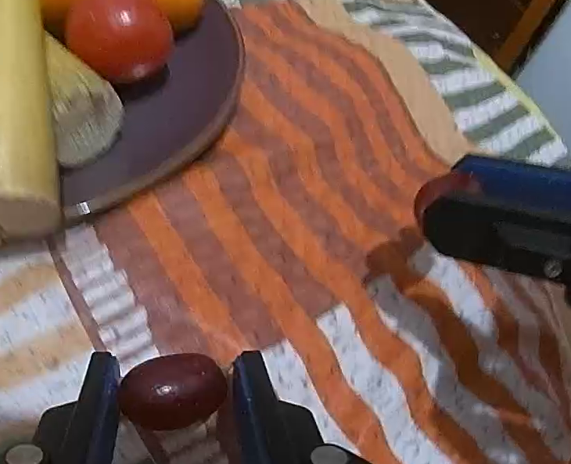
1. the depth at the dark red fruit at (173, 390)?
Approximately 10.7 centimeters
2. How much distance separates the camera from the point at (492, 207)?
Approximately 11.6 centimeters
3. Find the distance between the dark red fruit at (173, 390) and the point at (418, 399).
Approximately 8.6 centimeters
4. Which is closer to where the photo was taken from, the point at (127, 278) or the point at (178, 426)?
The point at (178, 426)
